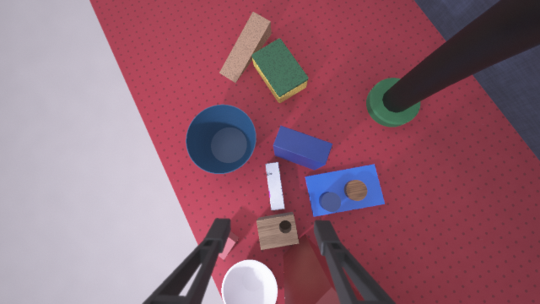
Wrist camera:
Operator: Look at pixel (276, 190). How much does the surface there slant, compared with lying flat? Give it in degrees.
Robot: 0 deg
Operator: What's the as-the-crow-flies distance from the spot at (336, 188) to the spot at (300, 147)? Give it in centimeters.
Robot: 13 centimeters
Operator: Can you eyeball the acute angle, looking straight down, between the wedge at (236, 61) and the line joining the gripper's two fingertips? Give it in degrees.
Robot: 57 deg
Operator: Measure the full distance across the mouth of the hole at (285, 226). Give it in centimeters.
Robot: 2 centimeters
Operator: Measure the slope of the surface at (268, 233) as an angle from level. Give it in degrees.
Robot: 0 deg
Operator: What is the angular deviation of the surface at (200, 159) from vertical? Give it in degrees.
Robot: 20 deg
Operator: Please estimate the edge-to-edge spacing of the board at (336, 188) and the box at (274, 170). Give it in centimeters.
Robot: 4 centimeters
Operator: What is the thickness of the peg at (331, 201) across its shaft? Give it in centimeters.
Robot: 3 centimeters
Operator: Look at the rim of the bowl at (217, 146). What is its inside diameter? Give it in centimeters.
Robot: 11 centimeters
